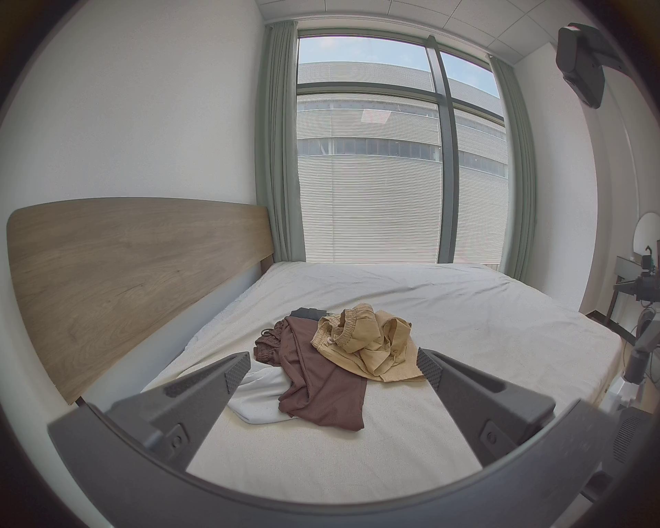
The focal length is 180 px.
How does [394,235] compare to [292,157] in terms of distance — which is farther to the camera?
[394,235]

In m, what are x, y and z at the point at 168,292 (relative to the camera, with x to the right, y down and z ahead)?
(-0.519, 0.091, 0.448)

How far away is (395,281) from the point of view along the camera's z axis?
1076 millimetres

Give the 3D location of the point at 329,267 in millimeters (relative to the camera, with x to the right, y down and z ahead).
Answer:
(-1, 23, 1383)

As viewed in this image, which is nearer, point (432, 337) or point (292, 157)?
point (432, 337)

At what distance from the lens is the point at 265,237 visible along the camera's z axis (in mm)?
1330

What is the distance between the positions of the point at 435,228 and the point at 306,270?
4.182 ft

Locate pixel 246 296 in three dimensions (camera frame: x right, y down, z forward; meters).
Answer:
(-0.422, 0.166, 0.853)

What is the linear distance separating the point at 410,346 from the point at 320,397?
32.5 cm

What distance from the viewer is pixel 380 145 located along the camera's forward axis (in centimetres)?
137.8

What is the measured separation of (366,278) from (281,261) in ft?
2.526

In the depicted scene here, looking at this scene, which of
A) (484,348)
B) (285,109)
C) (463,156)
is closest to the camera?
(484,348)

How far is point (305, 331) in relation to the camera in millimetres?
508

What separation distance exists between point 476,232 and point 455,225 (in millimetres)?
303

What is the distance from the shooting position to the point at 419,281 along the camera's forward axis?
1048 mm

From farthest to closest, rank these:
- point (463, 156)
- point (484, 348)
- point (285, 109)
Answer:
point (463, 156) > point (285, 109) > point (484, 348)

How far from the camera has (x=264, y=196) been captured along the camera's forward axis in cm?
136.0

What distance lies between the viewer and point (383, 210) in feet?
4.967

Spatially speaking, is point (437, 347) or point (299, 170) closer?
point (437, 347)

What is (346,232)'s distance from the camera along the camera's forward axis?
5.122ft

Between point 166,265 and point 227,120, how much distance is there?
3.115ft

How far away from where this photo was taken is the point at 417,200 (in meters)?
1.484

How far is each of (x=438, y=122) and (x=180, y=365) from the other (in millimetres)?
2434
